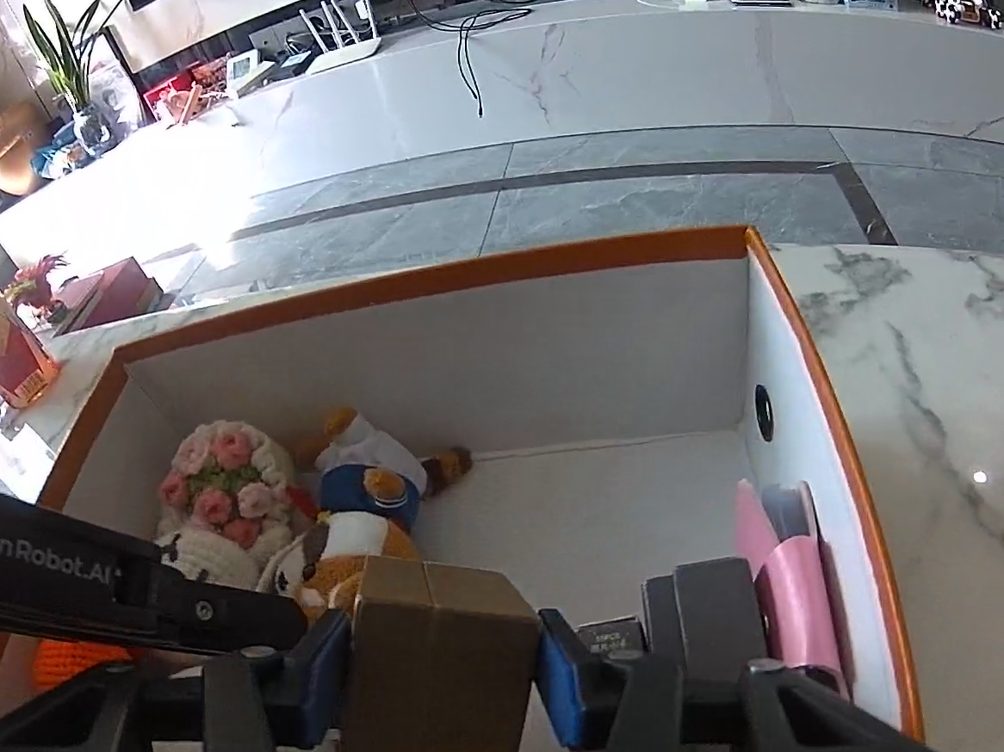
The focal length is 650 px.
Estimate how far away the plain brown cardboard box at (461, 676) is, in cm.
12.4
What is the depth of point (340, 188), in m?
1.542
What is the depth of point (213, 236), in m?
1.627
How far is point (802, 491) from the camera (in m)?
0.187
